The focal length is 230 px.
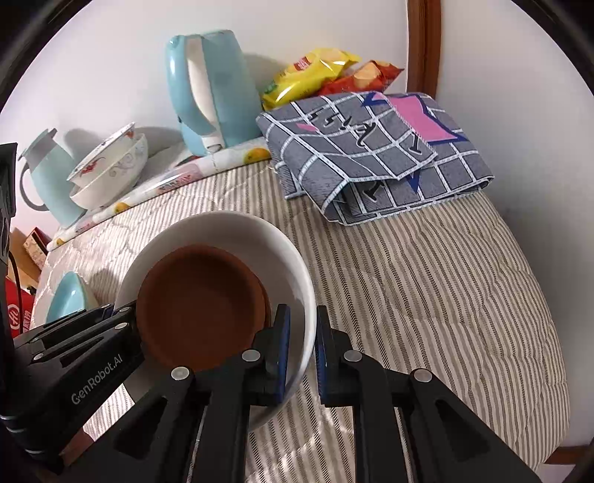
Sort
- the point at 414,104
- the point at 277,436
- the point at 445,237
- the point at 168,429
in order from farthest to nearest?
the point at 414,104 > the point at 445,237 > the point at 277,436 > the point at 168,429

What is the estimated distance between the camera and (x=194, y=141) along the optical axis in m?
0.299

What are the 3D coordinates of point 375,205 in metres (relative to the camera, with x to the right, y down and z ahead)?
(0.075, -0.050, 0.224)

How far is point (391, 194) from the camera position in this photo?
0.231 meters

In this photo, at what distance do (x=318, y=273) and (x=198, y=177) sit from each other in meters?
0.227

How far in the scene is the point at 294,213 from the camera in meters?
0.243

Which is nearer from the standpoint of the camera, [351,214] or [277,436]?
[277,436]

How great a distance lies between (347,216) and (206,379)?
195mm

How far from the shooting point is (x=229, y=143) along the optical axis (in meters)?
0.302

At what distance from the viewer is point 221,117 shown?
0.269m

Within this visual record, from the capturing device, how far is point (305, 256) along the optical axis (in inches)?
8.36

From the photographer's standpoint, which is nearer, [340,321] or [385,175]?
[340,321]

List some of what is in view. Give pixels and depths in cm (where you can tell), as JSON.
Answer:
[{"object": "blue thermos jug", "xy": [48, 179]}, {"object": "striped quilt", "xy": [427, 281], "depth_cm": 18.3}, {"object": "brown bowl", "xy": [201, 304], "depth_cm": 11.8}]

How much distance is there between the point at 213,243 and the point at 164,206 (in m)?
0.217

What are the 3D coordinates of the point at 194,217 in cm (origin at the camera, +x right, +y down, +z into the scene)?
(-6.4, -2.2, 12.5)

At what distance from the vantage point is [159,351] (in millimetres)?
96

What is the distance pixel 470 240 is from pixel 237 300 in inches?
9.26

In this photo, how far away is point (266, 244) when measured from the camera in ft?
0.408
